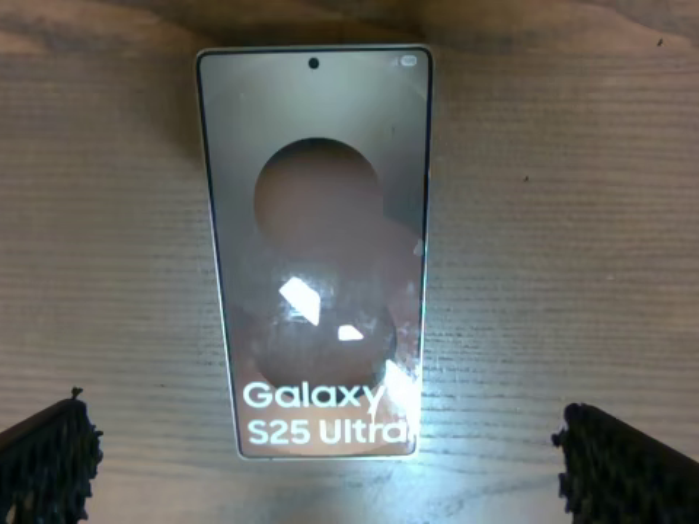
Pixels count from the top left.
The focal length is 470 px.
What's the z-distance of the spot at x=507, y=249 from the camera? Roughly is fine.
184 millimeters
How far away from the viewer does the spot at x=386, y=152 sit? Roughly is fine.
160 millimeters
Looking at this photo, what's the depth of the spot at x=195, y=204? Roughly is fine.
173 millimeters
Is it more than 350 millimeters from the camera to the spot at x=377, y=175? (Y/N)
N
Find the distance between the spot at x=337, y=245 and the camera. Roughly is fine.
172 millimeters
What's the distance from my viewpoint to the spot at x=542, y=323? Roughly is fine.
195 millimeters
Give the depth of the spot at x=150, y=217 relative to the camera. Roughly is fine.
174 millimeters
